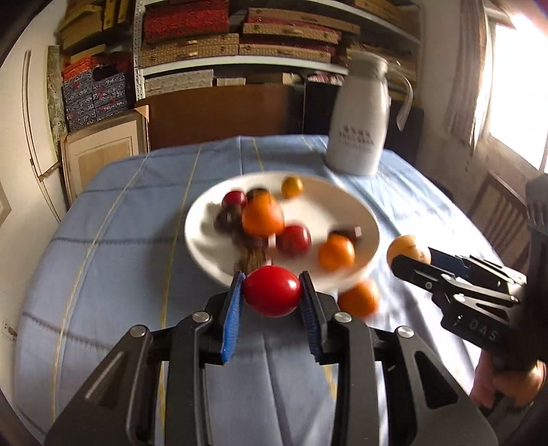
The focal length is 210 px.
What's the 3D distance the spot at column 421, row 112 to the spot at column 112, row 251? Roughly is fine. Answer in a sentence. The direct distance between the spot at column 421, row 112 and the spot at column 112, row 251 works out to 1745 millimeters.
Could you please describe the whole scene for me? A gripper with blue-tipped fingers holds a shiny red, round item above a table covered with a blue-grey cloth. On the table are a white dish of mixed fruit or vegetables and a tall white jug, and another gripper at the right is holding a round, pale orange item. Shelves stacked with boxes or baskets stand in the background, with a bright window on the right.
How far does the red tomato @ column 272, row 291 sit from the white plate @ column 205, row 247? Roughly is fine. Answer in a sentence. Going straight from the white plate @ column 205, row 247 to the red tomato @ column 272, row 291 covers 166 millimeters.
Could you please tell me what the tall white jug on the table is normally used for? Holding and pouring liquids
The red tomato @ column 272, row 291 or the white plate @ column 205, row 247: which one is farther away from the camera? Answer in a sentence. Comparing the red tomato @ column 272, row 291 with the white plate @ column 205, row 247, the object at greater depth is the white plate.
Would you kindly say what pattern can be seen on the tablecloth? Thin yellowish stripes
